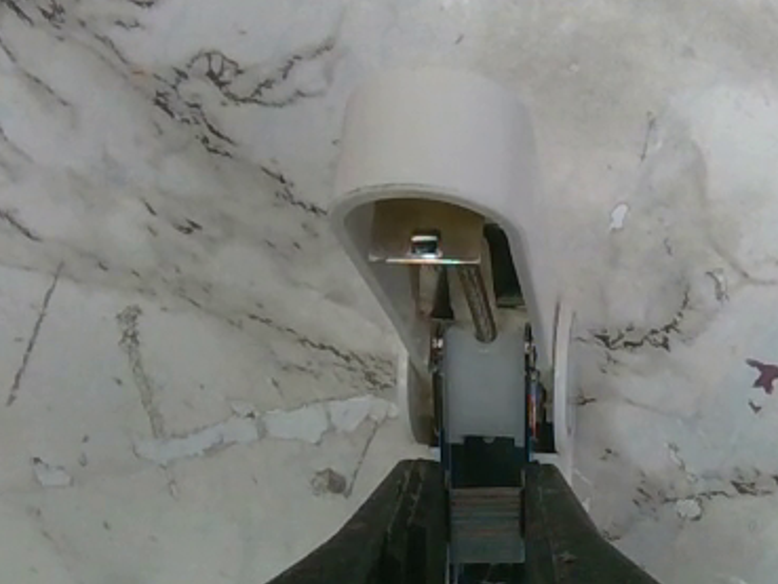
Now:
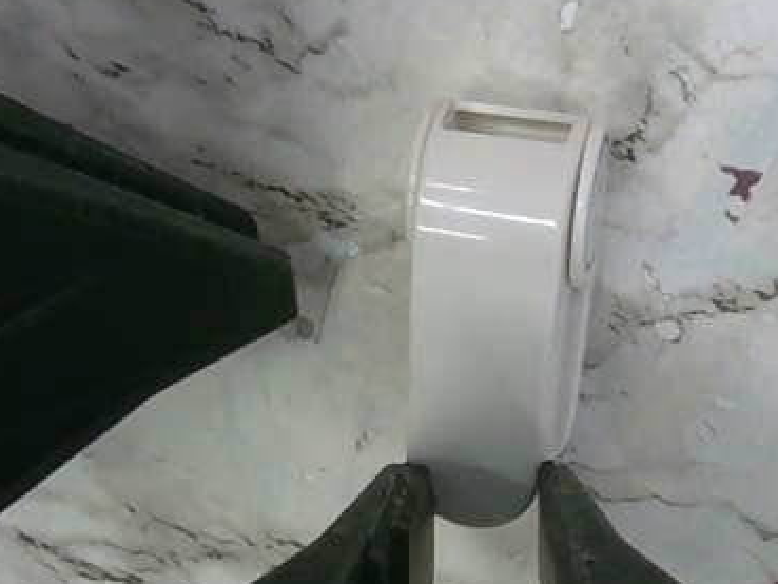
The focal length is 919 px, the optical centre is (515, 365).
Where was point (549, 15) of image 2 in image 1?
[601, 215]
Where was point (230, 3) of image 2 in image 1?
[308, 178]
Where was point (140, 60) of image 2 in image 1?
[214, 220]
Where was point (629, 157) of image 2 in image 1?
[663, 345]
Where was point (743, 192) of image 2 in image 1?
[766, 385]
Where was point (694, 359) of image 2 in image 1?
[712, 537]
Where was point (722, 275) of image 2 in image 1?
[743, 459]
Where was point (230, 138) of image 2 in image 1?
[290, 297]
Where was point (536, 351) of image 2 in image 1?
hidden
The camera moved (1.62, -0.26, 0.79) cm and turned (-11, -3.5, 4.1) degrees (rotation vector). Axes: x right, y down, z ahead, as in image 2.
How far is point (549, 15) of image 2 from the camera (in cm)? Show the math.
In image 1: (601, 215)
Lens distortion: small
Corrected for the turn = (601, 215) rotated by (11, 3.5, -4.1) degrees = (646, 15)
Shift in x = 646 - 549 = 97 px
Pixels from centre = 646 - 515 = 131 px
Depth = (focal length * move right - pixels from centre * move ahead) / shift = (919 * 1.62 - 131 * 0.79) / 97 = (1488.78 - 103.49) / 97 = 1385.29 / 97 = 14.3 cm
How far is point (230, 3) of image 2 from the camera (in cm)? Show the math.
In image 1: (308, 178)
Lens distortion: small
Corrected for the turn = (308, 178) rotated by (11, 3.5, -4.1) degrees = (336, 3)
Shift in x = 336 - 230 = 106 px
Pixels from centre = 336 - 515 = -179 px
Depth = (focal length * move right - pixels from centre * move ahead) / shift = (919 * 1.62 - (-179) * 0.79) / 106 = (1488.78 - (-141.41)) / 106 = 1630.19 / 106 = 15.4 cm
